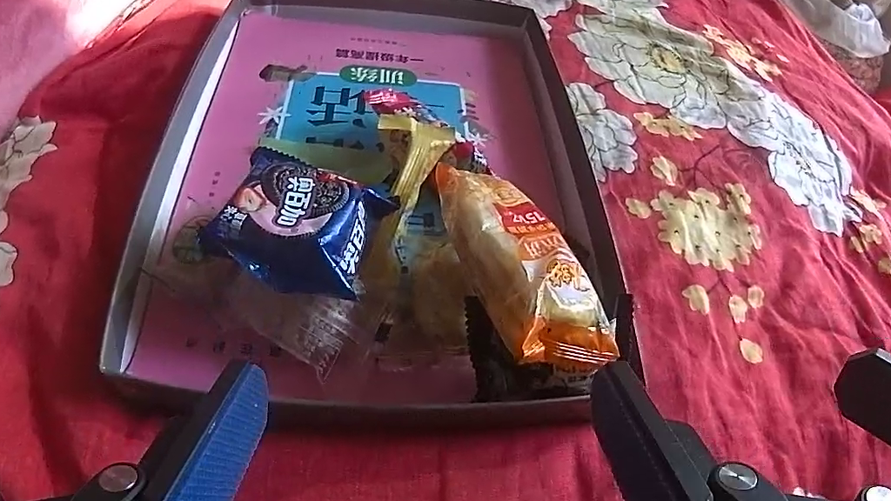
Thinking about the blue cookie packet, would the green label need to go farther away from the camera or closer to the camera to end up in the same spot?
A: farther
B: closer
B
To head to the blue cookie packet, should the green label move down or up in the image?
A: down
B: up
A
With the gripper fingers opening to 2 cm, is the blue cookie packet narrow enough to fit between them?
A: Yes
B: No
B
